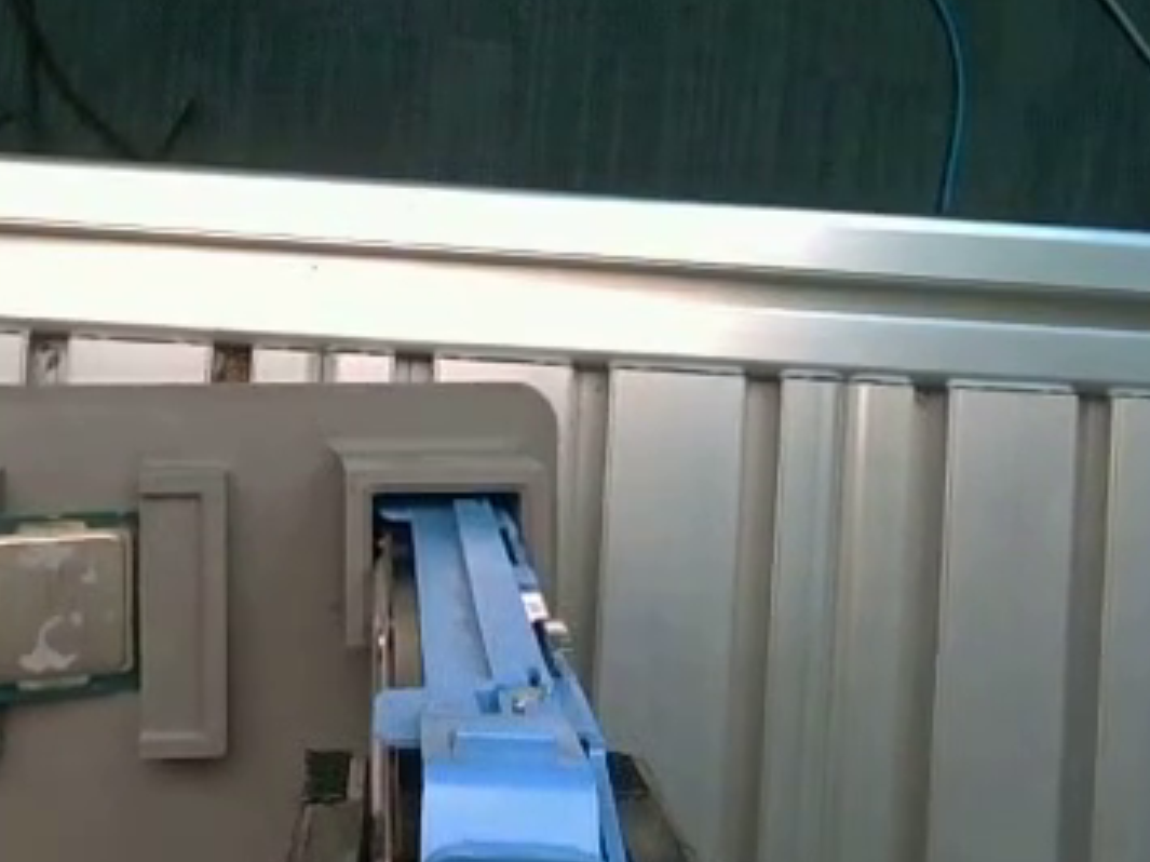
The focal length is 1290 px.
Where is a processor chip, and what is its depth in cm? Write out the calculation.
Pixel: (50, 581)
Opposite edges: (46, 520), (51, 695)
Size in the image = sqrt((51 - 46)**2 + (695 - 520)**2) = 175 px
True size ~ 3.5 cm
Depth = focal length * true size / size in the image = 1290 * 3.5 / 175 = 25.8 cm
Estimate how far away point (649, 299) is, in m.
0.291
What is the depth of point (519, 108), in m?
1.152
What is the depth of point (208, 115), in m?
1.124
